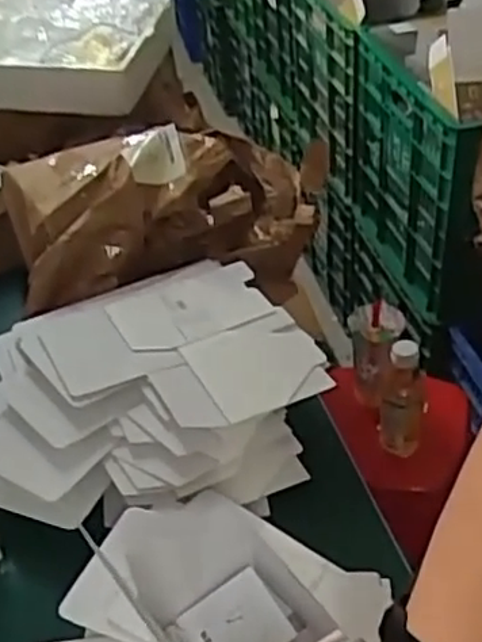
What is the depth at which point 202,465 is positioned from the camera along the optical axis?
0.85m

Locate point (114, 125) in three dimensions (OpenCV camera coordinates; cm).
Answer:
(-21.1, -32.0, 142.1)

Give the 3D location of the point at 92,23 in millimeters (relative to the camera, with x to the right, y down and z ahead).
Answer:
(-240, -474, 1402)

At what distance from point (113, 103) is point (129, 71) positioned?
0.06 meters

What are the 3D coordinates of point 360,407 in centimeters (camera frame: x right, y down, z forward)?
(21.0, 15.3, 142.5)

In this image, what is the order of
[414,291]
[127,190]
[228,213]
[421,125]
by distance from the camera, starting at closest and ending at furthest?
[127,190] < [228,213] < [421,125] < [414,291]

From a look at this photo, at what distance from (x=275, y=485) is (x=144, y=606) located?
0.832ft

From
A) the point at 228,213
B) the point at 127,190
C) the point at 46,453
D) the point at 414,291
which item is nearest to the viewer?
the point at 46,453

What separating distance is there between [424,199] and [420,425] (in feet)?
1.57

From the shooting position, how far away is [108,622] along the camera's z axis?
711mm

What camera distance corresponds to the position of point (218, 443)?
0.86m

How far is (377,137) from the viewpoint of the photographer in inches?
70.52

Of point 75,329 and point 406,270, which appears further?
point 406,270

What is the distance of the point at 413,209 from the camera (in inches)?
65.75

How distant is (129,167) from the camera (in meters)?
1.09

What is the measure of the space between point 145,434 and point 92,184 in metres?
0.39

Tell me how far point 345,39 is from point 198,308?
1009 millimetres

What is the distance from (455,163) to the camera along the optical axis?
4.619ft

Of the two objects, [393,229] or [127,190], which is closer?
[127,190]

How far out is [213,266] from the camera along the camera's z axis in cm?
108.3

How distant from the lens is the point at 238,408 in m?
0.87

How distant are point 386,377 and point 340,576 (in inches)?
23.51

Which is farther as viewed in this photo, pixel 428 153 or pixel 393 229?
pixel 393 229
